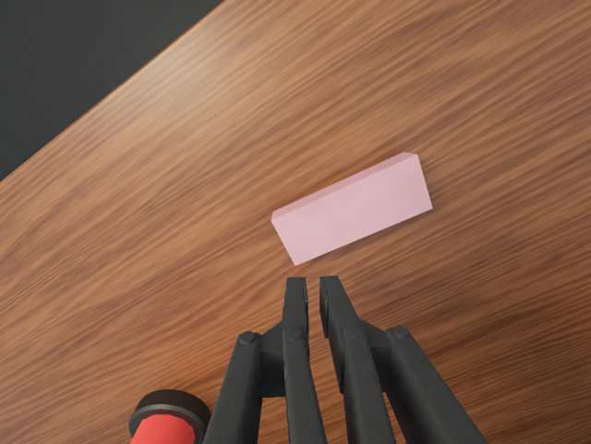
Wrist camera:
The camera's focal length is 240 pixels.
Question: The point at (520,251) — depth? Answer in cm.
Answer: around 23.0 centimetres

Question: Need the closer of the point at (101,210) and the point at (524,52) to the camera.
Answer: the point at (524,52)

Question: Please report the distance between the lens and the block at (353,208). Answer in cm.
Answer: around 19.0 centimetres

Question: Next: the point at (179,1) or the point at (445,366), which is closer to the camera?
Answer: the point at (445,366)

